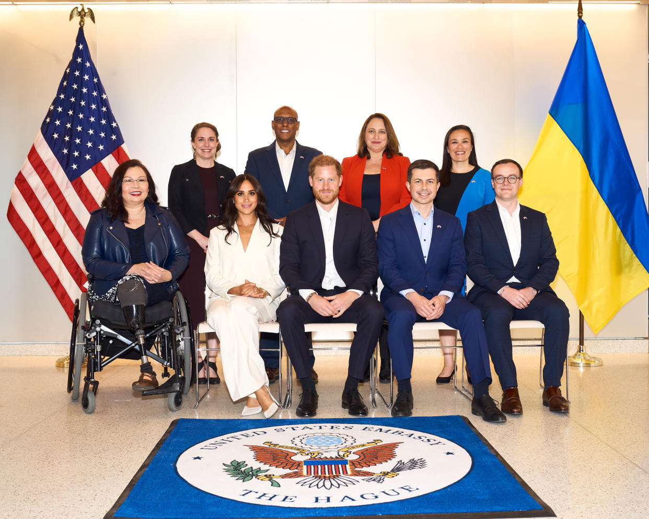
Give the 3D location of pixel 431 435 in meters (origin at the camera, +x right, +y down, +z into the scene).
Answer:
(0.54, 0.89, 3.05)

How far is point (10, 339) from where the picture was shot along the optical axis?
565 cm

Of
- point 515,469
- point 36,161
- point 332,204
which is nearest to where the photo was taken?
point 515,469

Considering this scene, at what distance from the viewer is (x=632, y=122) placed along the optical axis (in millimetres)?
5578

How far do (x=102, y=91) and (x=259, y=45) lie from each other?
57.6 inches

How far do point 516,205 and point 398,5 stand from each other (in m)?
2.55

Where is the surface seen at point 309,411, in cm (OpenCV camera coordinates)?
(-9, 88, 349)

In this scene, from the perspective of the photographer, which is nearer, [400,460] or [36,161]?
[400,460]

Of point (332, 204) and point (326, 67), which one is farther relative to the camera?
point (326, 67)

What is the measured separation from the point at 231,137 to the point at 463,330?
309 cm

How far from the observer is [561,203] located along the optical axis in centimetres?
493

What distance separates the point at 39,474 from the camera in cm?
261

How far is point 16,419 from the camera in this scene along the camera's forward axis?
3.48m

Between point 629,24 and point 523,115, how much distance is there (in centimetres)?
127

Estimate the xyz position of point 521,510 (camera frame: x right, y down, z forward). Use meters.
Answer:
(0.71, 0.91, 2.17)

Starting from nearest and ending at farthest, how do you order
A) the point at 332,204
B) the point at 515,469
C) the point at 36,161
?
1. the point at 515,469
2. the point at 332,204
3. the point at 36,161

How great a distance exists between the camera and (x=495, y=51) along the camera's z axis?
558 cm

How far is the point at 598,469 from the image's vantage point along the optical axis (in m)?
2.62

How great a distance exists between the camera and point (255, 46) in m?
5.55

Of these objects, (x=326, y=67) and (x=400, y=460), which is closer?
(x=400, y=460)

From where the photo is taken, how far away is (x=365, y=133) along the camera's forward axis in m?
4.40

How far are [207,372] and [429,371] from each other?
1.76m

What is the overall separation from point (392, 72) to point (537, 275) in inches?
103
